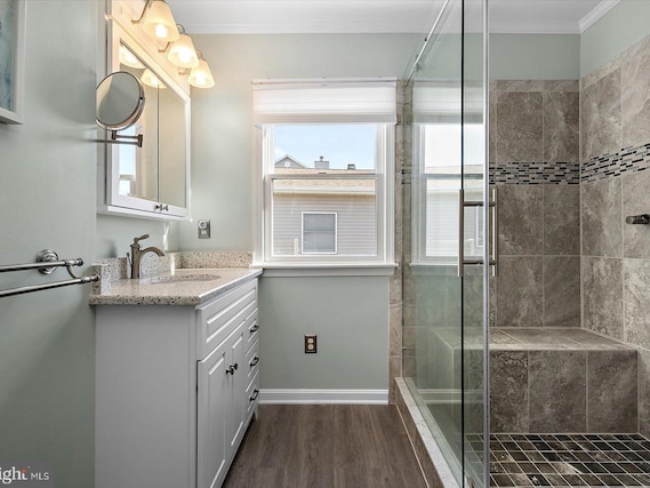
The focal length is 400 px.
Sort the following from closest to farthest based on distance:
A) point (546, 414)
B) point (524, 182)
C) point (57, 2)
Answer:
point (57, 2)
point (546, 414)
point (524, 182)

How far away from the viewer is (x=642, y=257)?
2031mm

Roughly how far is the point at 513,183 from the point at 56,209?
2.48 m

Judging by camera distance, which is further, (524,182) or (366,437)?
(524,182)

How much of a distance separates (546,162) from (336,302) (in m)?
1.66

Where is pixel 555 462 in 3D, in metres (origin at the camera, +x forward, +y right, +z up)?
(1.75, 1.04, -0.99)

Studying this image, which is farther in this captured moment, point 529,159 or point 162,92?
point 529,159

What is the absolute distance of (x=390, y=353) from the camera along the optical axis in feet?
8.61

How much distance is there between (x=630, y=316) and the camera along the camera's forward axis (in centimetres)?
210

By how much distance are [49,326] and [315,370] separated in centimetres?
167

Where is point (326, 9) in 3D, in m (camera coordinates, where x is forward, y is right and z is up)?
(2.47, 0.01, 1.45)

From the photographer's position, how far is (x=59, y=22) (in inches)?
53.4

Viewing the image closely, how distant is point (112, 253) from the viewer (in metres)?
1.89

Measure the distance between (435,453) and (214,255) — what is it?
1746 millimetres

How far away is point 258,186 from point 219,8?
1.10 metres

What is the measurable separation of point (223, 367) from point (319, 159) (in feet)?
5.04

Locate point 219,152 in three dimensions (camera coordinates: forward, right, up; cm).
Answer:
(268, -70, 61)

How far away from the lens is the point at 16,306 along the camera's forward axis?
117cm

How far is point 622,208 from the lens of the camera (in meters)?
2.18

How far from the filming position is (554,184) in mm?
2557

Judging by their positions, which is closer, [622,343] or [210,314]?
[210,314]

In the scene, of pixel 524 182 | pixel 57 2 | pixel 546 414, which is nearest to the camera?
pixel 57 2

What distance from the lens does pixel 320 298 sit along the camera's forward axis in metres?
2.64
